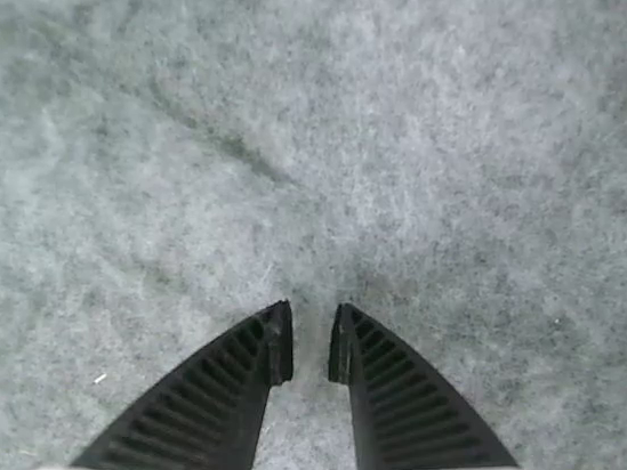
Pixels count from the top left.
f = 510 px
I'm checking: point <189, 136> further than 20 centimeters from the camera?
Nope.
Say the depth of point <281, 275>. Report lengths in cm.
13.1 centimeters.
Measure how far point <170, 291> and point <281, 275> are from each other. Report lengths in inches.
1.1 inches.
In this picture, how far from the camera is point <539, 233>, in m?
0.131 meters.
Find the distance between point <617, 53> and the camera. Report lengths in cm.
12.6 centimeters.
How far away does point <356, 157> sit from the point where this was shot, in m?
0.128 meters.
